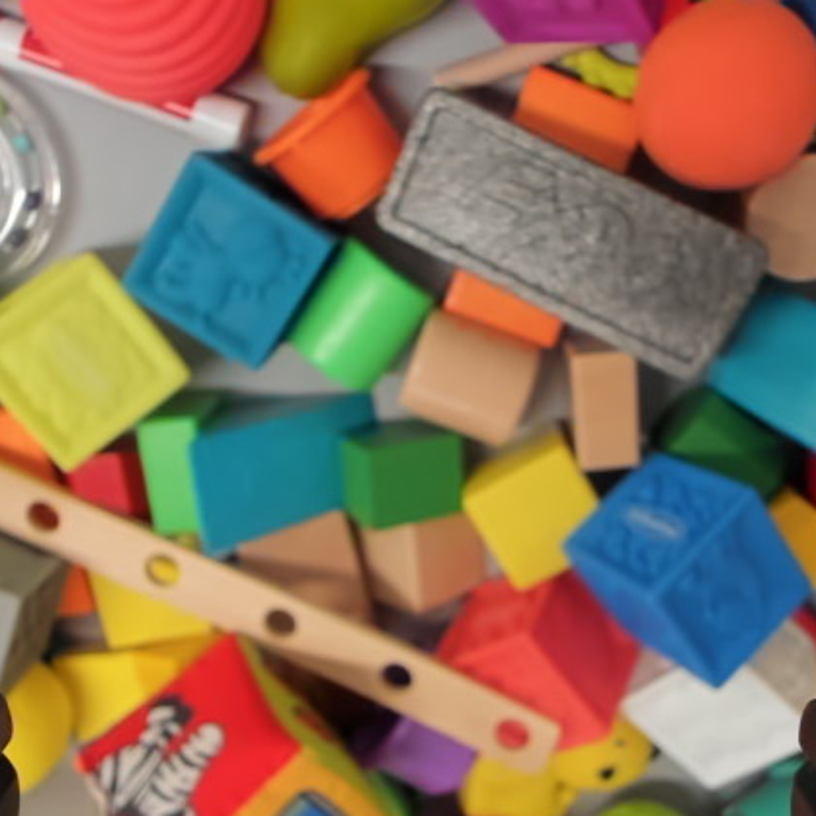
Which side of the orange ball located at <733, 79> do I nudge, right or left, so it ends up farther from the middle of the image?
left
Suppose a light puff of air blows the orange ball slightly toward the camera's right. Do the orange ball and the red block located at <541, 645> end up further apart or closer together?
further apart
To get the red block located at <541, 645> sliding toward the blue block located at <680, 553>, which side of it do I hit, right or left, camera view?
left
To slide the blue block located at <680, 553> to the nearest side edge of the photo, which way should it move, left or right?
right
